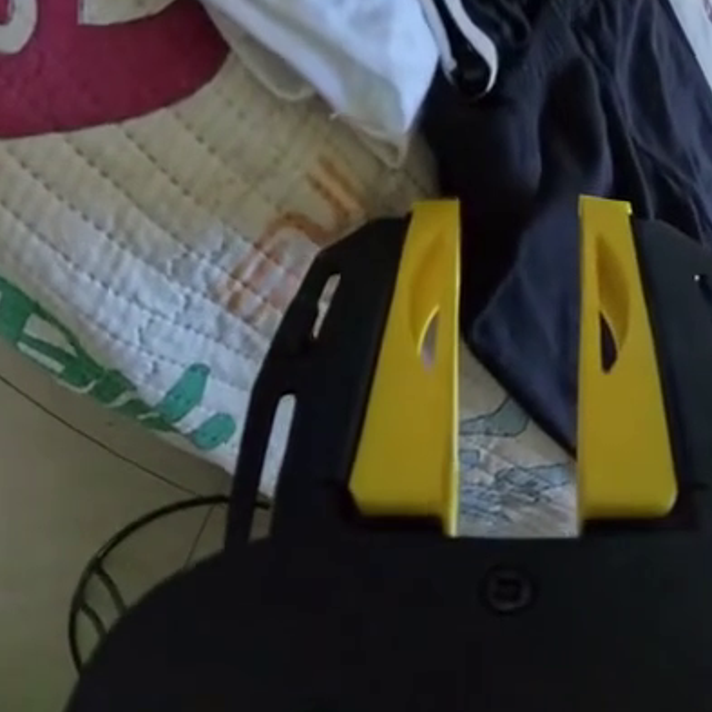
### Measure pixel (89, 136) to pixel (156, 350), straight line. Measure in inches.
2.6 inches.

### What is the depth value of pixel (156, 350), in inches?
6.2 inches.

### Is pixel (479, 11) set back farther from the camera than pixel (221, 319)?
No.

### what is distance of pixel (274, 189) to the camera
Measure in inches.
5.3 inches.

### What's the as-the-crow-flies distance from pixel (604, 486) to pixel (221, 319), in inches?
4.7 inches.

### Quick one: depth of pixel (89, 136), in inches?
4.5 inches.

